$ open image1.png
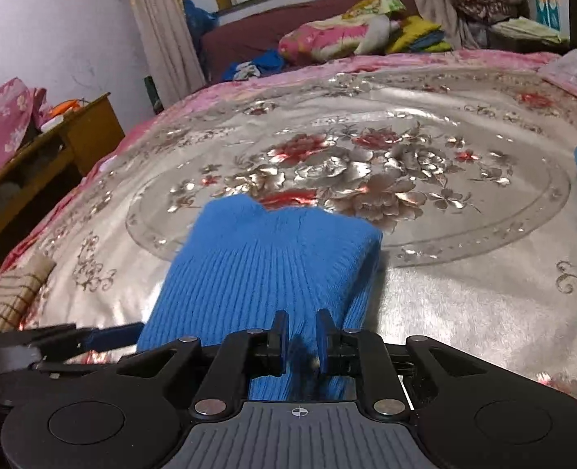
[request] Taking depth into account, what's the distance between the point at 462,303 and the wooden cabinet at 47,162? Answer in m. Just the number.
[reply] 1.546
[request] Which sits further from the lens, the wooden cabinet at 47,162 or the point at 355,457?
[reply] wooden cabinet at 47,162
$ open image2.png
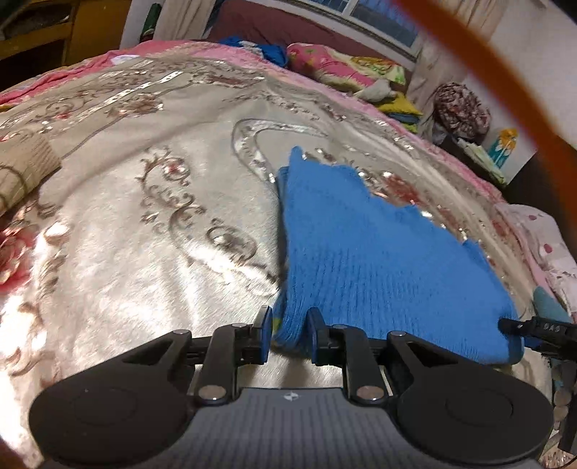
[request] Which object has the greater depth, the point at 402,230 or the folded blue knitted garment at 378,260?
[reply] point at 402,230
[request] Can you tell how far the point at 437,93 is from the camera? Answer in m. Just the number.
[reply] 1.552
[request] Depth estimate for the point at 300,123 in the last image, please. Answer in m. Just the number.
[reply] 0.448
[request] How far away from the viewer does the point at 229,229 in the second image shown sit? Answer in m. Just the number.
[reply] 0.202
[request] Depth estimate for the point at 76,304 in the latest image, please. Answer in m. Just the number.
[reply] 0.121
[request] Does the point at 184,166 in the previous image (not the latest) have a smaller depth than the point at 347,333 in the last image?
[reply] No.
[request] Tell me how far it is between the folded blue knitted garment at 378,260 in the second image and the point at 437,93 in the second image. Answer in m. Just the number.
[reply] 2.065
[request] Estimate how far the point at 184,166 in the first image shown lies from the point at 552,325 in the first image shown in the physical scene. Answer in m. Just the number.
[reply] 0.609
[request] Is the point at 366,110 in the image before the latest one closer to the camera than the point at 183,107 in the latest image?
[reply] No.
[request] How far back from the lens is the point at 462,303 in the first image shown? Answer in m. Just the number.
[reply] 0.207
